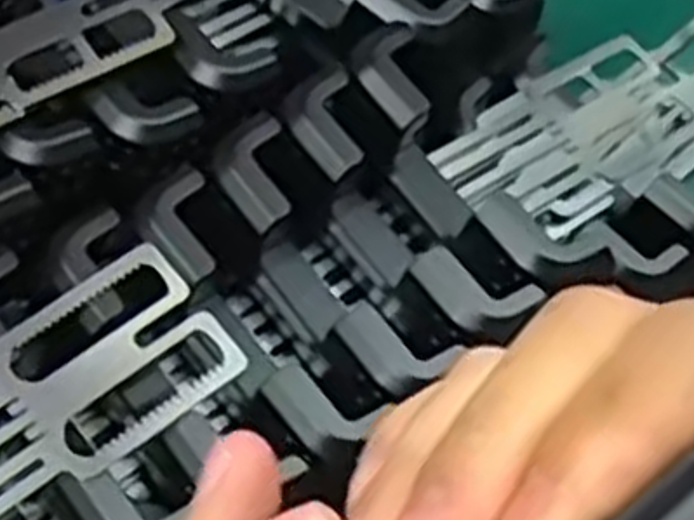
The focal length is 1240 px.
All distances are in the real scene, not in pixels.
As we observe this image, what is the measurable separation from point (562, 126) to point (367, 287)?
92 mm

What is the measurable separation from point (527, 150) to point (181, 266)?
0.125 metres

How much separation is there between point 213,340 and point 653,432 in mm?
164

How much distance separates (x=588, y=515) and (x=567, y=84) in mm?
264

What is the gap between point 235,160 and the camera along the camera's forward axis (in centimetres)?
33.5

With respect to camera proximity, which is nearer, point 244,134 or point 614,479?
point 614,479

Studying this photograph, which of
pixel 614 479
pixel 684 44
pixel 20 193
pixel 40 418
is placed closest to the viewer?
pixel 614 479

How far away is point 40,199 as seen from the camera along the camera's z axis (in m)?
0.337

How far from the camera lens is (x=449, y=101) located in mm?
411

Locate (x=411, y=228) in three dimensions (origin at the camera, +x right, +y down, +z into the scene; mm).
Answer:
(19, -9, 362)

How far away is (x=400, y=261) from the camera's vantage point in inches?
13.98

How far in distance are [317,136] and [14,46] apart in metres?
0.088

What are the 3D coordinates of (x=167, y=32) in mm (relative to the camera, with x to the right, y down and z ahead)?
(-50, -64, 345)

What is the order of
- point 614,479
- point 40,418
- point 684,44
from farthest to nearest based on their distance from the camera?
point 684,44 > point 40,418 > point 614,479

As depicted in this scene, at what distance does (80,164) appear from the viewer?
0.341 meters

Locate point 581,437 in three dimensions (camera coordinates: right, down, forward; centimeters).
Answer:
(3.1, 2.3, 16.5)

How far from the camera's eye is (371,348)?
31.5 cm

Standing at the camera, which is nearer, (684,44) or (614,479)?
(614,479)

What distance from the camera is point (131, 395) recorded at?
332 millimetres

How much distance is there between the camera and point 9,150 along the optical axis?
1.100 ft

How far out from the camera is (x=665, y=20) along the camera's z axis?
0.497 metres

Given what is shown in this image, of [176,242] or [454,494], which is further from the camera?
[176,242]

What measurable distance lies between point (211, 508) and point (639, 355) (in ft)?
0.237
